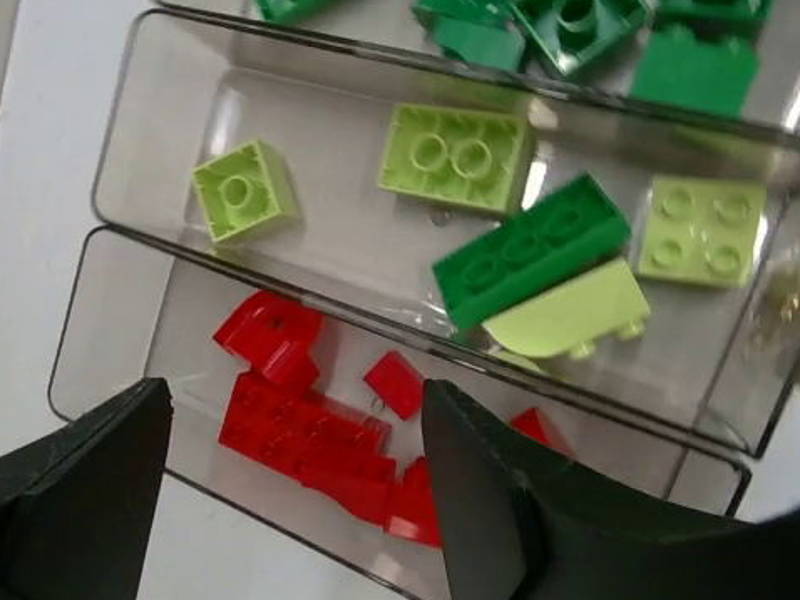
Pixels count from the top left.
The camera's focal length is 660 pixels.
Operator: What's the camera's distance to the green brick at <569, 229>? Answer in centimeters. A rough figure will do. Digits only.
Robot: 22
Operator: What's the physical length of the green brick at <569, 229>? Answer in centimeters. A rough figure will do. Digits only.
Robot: 6
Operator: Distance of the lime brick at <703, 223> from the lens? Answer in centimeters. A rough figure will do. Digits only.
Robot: 20
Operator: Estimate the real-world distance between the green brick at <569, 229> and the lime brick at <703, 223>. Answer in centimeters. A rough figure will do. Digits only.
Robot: 4
